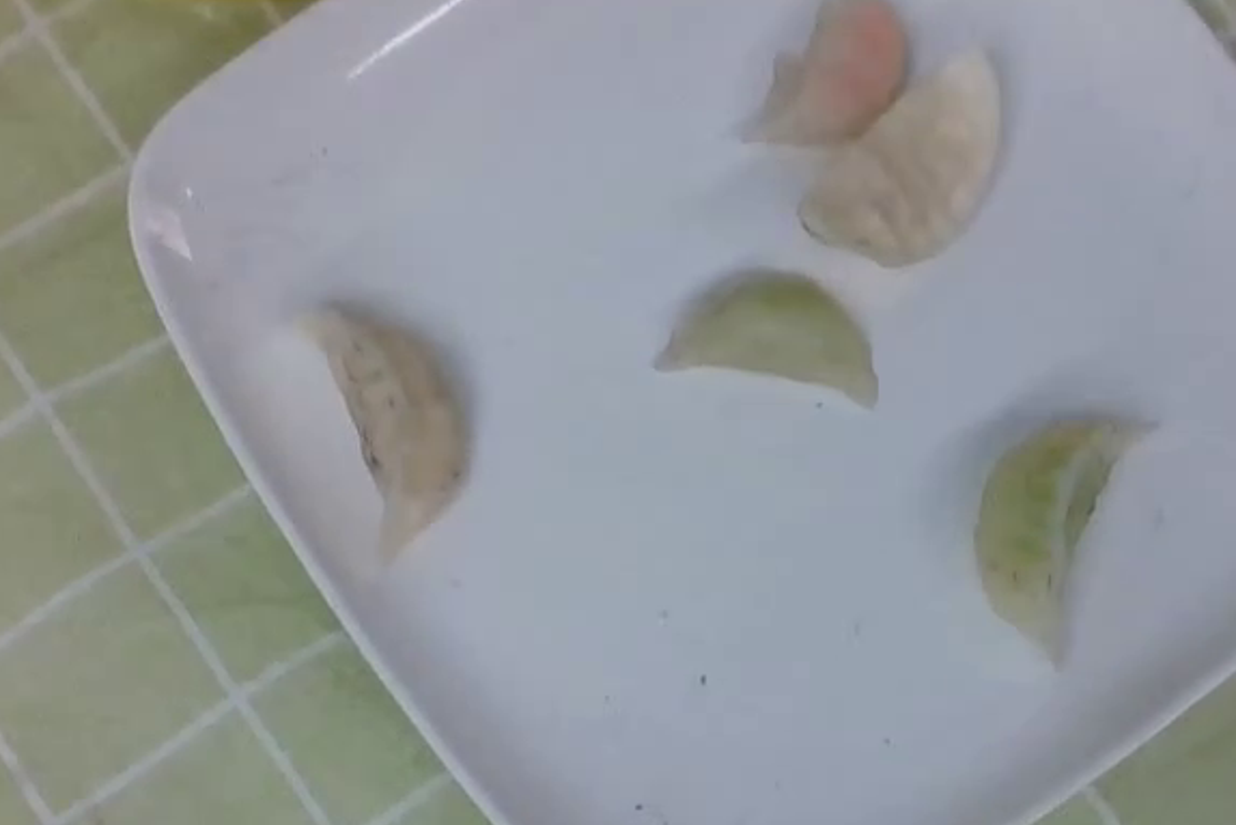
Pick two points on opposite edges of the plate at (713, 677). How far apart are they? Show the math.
Real size ≈ 23.7 cm
Opposite edges: (356, 638), (1207, 33)
Size in the image = √((1207 - 356)² + (638 - 33)²) = 1044 px
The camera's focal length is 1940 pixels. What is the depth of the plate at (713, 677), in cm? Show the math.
Distance from the camera = focal length · real size / size in the image = 1940 · 23.7 / 1044 = 44.0 cm
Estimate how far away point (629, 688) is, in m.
0.421
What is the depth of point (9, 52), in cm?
45.2
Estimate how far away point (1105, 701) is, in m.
0.426
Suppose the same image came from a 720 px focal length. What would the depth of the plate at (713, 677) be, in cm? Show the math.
Distance from the camera = focal length · real size / size in the image = 720 · 23.7 / 1044 = 16.3 cm
